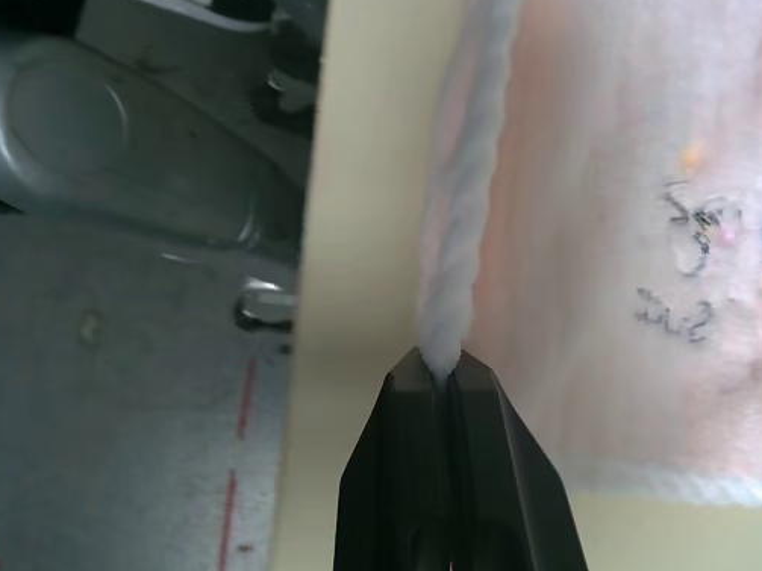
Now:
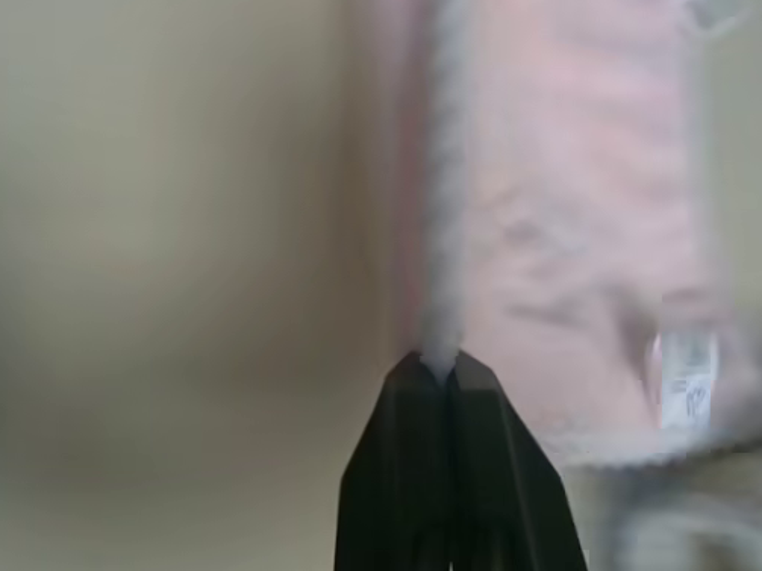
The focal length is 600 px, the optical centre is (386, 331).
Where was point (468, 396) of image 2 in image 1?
on the gripper
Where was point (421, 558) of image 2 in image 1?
on the gripper
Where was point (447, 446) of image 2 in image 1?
on the gripper
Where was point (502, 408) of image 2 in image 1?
on the gripper
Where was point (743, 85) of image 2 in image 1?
out of view
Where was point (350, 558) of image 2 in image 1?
on the gripper
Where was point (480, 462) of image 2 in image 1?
on the gripper
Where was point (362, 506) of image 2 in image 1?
on the gripper
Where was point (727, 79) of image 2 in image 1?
out of view
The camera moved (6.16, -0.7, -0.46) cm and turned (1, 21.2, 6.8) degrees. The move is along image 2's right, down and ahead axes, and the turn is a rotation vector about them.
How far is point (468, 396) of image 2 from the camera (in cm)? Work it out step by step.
Same point in image 1: it moves with the camera, so can't triangulate
Estimated depth ≈ 10.3 cm
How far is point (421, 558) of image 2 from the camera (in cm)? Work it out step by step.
Same point in image 1: it moves with the camera, so can't triangulate
Estimated depth ≈ 7.8 cm
